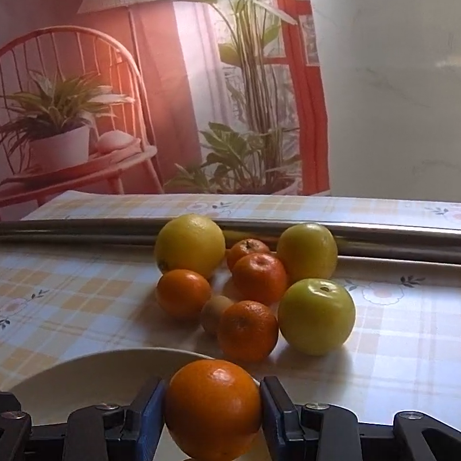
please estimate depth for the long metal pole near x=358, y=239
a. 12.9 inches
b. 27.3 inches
a.

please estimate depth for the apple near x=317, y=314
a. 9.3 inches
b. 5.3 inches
a.

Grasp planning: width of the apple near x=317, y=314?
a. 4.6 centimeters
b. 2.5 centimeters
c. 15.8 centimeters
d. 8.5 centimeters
a.

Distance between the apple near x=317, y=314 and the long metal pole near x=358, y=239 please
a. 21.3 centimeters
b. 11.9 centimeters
b.

